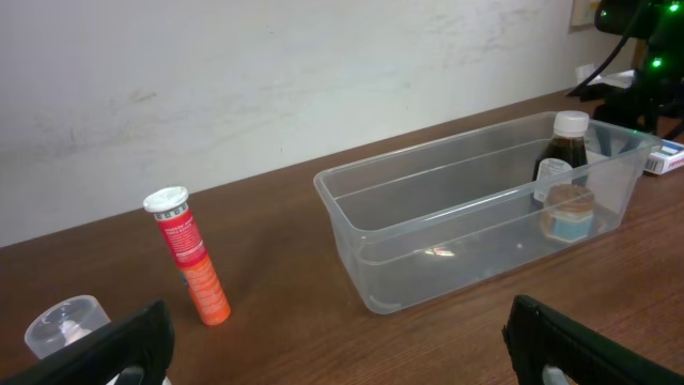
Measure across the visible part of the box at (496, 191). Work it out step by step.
True size ≈ 15.6 cm
Endpoints: (476, 131), (522, 264)
Apparent size = √((522 − 476)² + (264 − 131)²) = 141 px
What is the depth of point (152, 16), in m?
0.50
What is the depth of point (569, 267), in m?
0.33
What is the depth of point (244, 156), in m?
0.63
